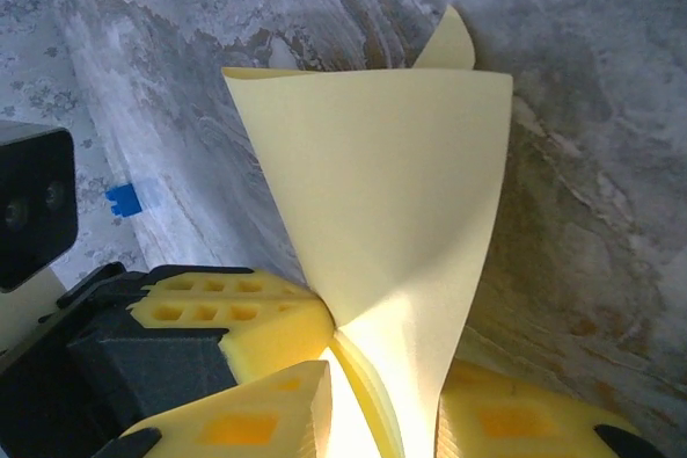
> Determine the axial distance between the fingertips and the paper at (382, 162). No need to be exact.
2 centimetres
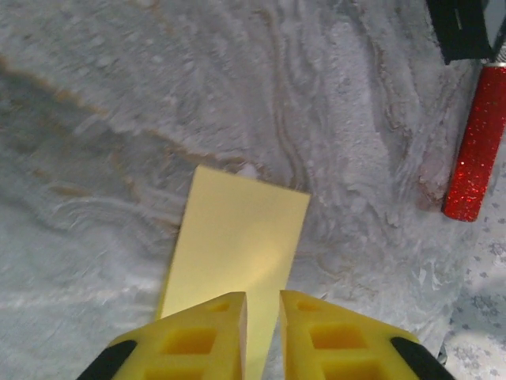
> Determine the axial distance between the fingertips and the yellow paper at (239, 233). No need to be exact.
10 centimetres
